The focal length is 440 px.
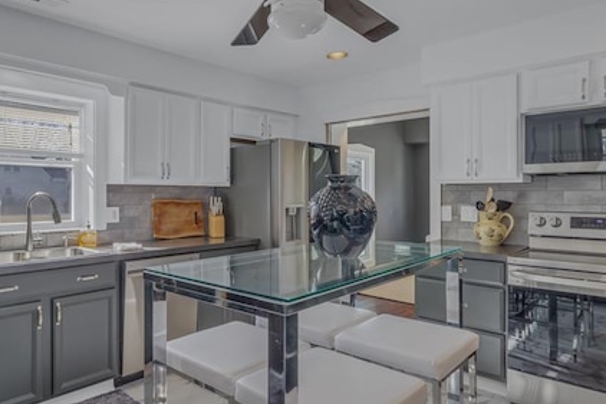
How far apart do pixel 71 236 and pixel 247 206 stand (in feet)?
4.91

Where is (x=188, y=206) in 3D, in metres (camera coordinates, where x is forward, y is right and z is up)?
(3.91, -1.05, -0.04)

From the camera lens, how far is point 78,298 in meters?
2.57

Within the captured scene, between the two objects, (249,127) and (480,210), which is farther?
(249,127)

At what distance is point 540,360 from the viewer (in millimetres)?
2835

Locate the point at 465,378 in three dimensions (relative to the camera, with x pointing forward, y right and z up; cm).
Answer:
(186, 65, -71)

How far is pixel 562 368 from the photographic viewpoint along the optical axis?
2769 mm

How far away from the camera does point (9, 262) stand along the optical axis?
247 cm

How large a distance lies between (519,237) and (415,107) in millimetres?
1357

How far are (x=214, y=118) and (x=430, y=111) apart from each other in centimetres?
181

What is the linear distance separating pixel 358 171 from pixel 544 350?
370 centimetres

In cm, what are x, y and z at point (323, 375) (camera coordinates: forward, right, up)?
(144, 6, -57)

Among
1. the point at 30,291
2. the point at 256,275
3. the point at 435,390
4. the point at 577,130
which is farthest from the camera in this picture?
the point at 577,130

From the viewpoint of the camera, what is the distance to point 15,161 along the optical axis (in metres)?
2.89

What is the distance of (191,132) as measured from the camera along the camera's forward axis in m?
3.68

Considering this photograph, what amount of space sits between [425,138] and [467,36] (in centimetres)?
325

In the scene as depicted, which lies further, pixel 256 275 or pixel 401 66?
pixel 401 66

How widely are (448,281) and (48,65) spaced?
109 inches

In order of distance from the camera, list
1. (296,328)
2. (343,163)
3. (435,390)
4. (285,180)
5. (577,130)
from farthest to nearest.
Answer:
1. (343,163)
2. (285,180)
3. (577,130)
4. (435,390)
5. (296,328)

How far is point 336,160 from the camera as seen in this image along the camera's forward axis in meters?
4.51

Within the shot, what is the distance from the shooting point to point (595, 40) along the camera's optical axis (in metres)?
2.95

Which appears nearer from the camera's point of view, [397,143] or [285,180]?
[285,180]

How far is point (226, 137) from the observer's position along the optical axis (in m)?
3.98
